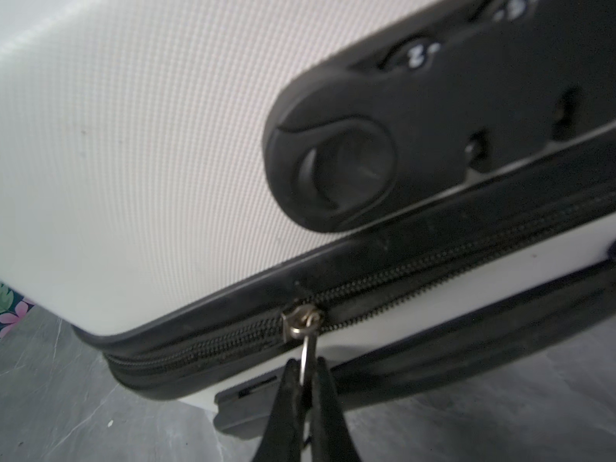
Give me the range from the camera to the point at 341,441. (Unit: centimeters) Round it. Approx. 7 centimeters
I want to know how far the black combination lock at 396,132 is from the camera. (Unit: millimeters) Approx. 61 millimeters
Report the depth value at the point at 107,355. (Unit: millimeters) Approx. 106 millimeters
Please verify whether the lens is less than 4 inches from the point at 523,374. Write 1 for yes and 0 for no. 0
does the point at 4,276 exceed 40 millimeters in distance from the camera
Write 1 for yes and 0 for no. 1
